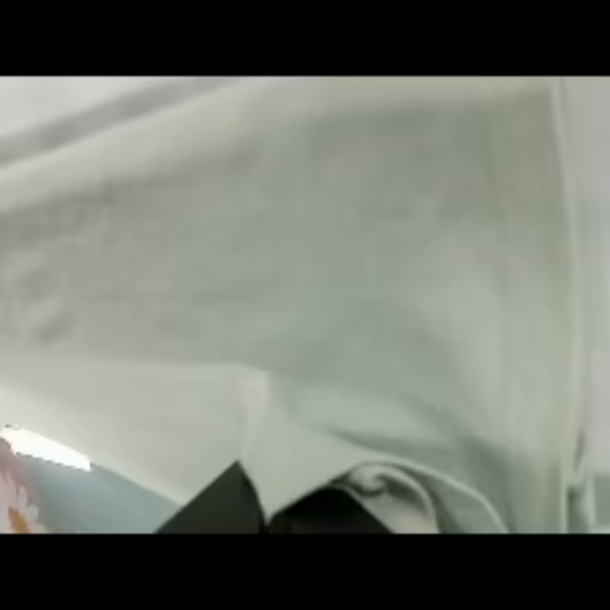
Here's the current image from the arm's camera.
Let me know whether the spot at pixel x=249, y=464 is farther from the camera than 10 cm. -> Yep.
